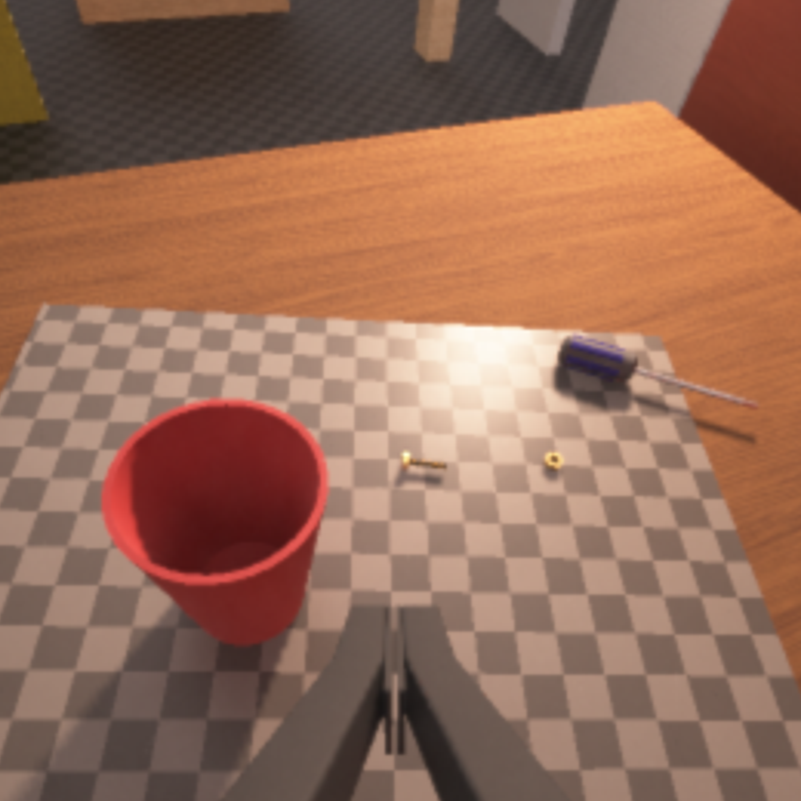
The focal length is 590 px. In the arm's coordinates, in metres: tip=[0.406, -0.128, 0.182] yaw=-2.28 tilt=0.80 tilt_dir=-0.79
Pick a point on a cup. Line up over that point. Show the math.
Cup: at (220, 512)
Spot straight below the gripper: (368, 729)
Offset right in the image ≈ -0.075 m
Offset up in the image ≈ 0.089 m
Image right, in the arm's axes = (cos(yaw), sin(yaw)) = (cos(-2.28), sin(-2.28)) = (-0.651, -0.759)
Image up, in the arm's axes = (-sin(yaw), cos(yaw)) = (0.759, -0.651)
Move = offset right · image right + offset up · image up = -0.075 · (-0.651, -0.759) + 0.089 · (0.759, -0.651) = (0.116, -0.001) m
New position = tip + move = (0.406, -0.128) + (0.116, -0.001) = (0.522, -0.129) m
Length of the move = √(0.116² + (-0.001)²) = 0.116 m
Lined up to begin with (within 0.02 m)? 0.116 ≥ 0.02, so no
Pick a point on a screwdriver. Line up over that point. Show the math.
Screwdriver: at (620, 365)
Spot straight below the gripper: (368, 729)
Offset right in the image ≈ 0.157 m
Offset up in the image ≈ 0.221 m
Image right, in the arm's axes = (cos(yaw), sin(yaw)) = (cos(-2.28), sin(-2.28)) = (-0.651, -0.759)
Image up, in the arm's axes = (-sin(yaw), cos(yaw)) = (0.759, -0.651)
Move = offset right · image right + offset up · image up = 0.157 · (-0.651, -0.759) + 0.221 · (0.759, -0.651) = (0.066, -0.263) m
New position = tip + move = (0.406, -0.128) + (0.066, -0.263) = (0.472, -0.391) m
Length of the move = √(0.066² + (-0.263)²) = 0.271 m
Lined up to begin with (within 0.02 m)? 0.271 ≥ 0.02, so no
